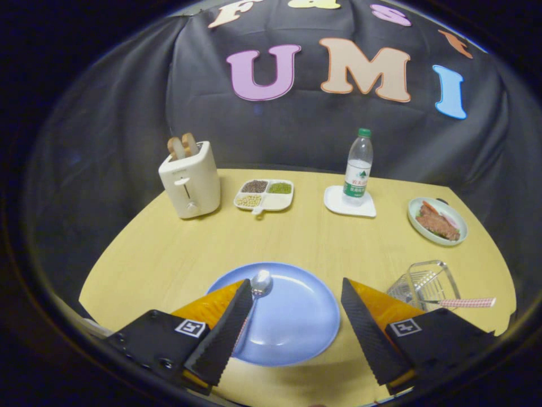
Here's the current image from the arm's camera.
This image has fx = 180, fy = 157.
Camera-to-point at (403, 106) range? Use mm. 438 mm
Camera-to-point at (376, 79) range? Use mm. 413 mm
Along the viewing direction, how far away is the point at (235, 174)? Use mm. 675 mm
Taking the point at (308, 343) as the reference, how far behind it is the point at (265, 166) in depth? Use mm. 573 mm
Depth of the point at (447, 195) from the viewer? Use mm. 467 mm
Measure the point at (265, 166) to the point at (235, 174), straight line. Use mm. 143 mm
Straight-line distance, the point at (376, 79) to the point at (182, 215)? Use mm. 783 mm
